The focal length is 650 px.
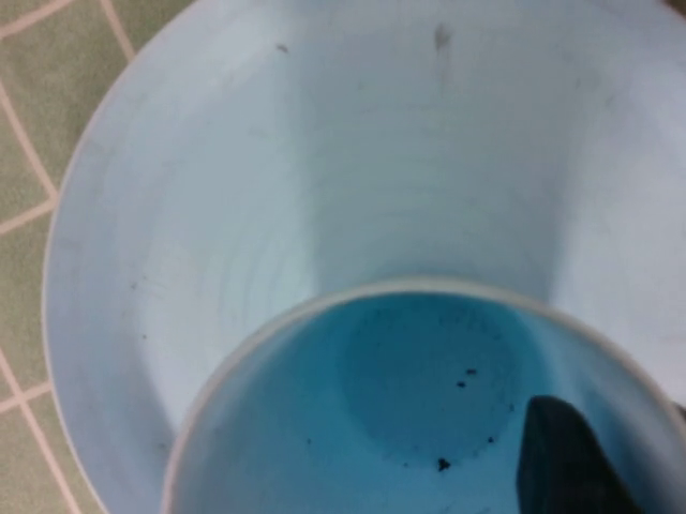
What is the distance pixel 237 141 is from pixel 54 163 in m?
0.06

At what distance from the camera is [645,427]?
0.11 m

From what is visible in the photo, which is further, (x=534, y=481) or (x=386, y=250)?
(x=386, y=250)

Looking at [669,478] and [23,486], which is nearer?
[669,478]

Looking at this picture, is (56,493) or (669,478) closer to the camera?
(669,478)

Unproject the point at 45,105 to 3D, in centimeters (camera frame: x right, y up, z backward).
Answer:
(-7.9, 4.3, -17.8)

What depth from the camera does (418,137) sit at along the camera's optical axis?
16.3 cm

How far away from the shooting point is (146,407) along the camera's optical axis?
17.2cm

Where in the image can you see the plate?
[215, 214]

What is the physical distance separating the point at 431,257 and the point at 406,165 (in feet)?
0.08

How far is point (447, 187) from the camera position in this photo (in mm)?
165

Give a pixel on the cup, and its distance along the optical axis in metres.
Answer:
(407, 397), 0.175 metres

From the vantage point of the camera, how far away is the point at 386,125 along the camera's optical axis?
0.16 m

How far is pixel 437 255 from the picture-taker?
16.8cm

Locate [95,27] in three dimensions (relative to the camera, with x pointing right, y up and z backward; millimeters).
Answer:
(-63, 63, -173)

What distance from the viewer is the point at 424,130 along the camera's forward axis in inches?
6.40

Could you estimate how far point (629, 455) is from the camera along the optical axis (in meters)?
0.11

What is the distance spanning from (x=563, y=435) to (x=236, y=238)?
0.10 meters

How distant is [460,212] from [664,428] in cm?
7.8
